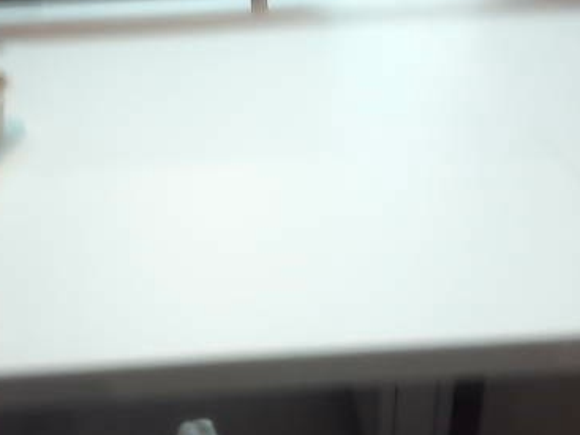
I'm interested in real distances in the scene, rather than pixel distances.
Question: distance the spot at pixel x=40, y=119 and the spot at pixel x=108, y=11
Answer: around 37.7cm

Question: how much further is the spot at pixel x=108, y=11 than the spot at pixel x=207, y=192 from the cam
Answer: around 44.9cm

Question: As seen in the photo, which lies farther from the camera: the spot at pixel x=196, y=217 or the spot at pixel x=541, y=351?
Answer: the spot at pixel x=196, y=217

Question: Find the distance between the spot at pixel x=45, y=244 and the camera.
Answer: around 46.8cm

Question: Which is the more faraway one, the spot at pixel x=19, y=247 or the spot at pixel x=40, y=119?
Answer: the spot at pixel x=40, y=119

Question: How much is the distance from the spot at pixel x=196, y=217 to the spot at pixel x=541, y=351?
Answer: around 23.1cm

